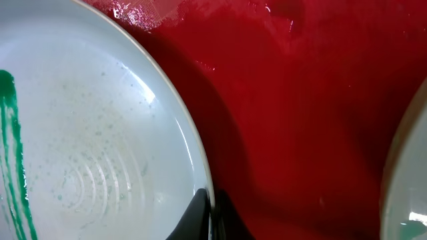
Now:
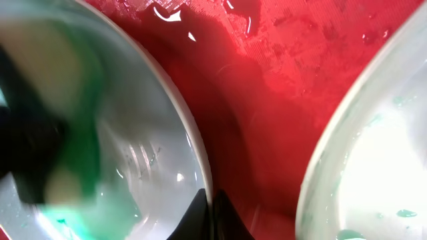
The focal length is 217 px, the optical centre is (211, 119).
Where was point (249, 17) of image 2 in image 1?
[292, 19]
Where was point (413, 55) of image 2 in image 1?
out of view
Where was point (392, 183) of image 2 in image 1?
out of view
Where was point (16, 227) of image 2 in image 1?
out of view
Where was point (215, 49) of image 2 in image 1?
[256, 50]
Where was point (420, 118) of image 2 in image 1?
out of view
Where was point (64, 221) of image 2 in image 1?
out of view
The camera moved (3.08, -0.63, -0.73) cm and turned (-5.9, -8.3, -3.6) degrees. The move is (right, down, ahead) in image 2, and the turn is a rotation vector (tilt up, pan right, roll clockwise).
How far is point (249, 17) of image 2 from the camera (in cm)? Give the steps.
Same point in image 1: (292, 19)
Lens distortion: small
Without the rotation = (292, 19) rotated by (5.9, 8.3, 3.6) degrees = (344, -11)
Disparity in x = 344 − 249 = 95 px
Pixels from centre = 344 − 211 = 133 px
Depth = (focal length × move right − pixels from centre × move ahead) / disparity = (217 × 3.08 − 133 × (-0.73)) / 95 = (668.36 − (-97.09)) / 95 = 765.45 / 95 = 8.1 cm
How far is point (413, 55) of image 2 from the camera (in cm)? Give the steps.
Same point in image 1: out of view, so can't triangulate
Depth by eye ≈ 6.3 cm
